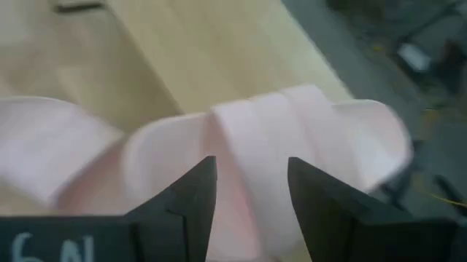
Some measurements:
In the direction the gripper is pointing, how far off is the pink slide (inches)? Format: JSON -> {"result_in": 2.0}
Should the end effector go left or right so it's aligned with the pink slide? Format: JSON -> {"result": "right"}
